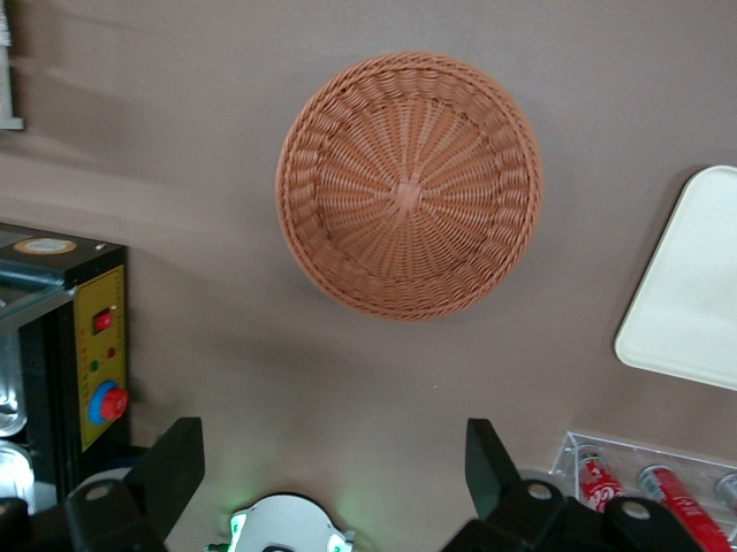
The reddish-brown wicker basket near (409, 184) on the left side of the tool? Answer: no
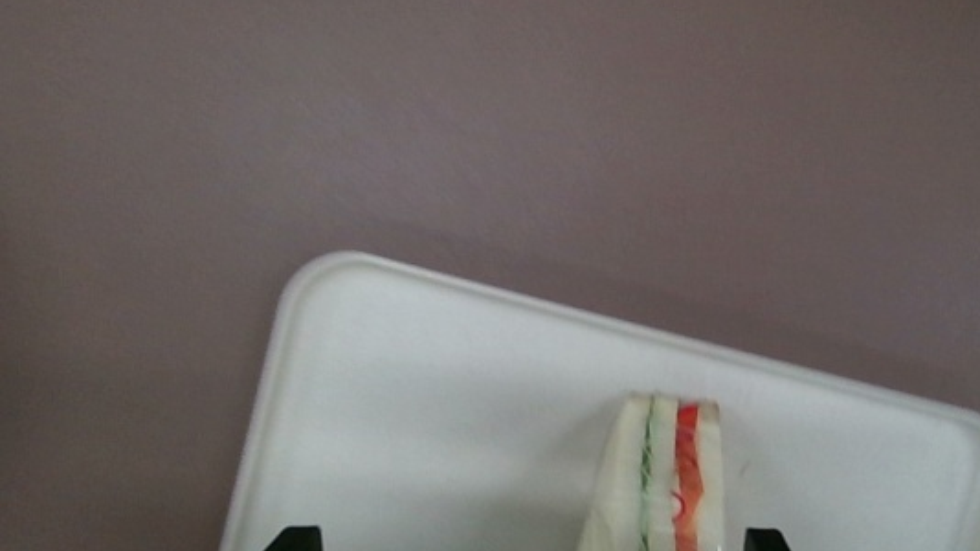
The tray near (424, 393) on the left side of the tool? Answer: yes
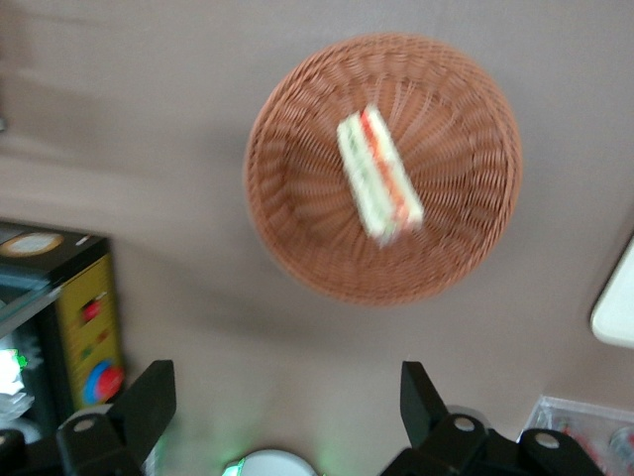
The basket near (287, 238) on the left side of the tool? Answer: yes
